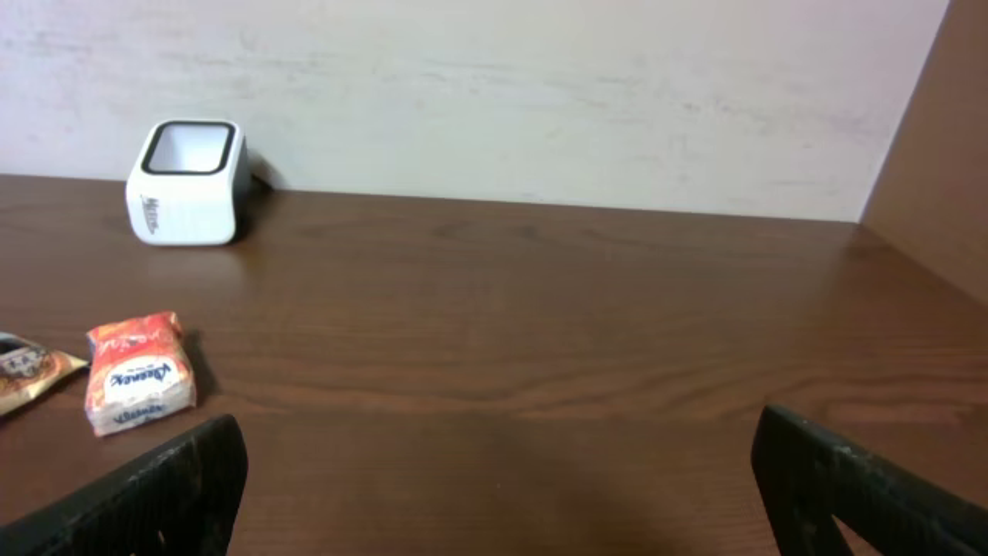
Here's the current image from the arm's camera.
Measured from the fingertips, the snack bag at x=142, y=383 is 27 centimetres away.
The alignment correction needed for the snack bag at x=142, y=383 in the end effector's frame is 20 centimetres left and 10 centimetres down.
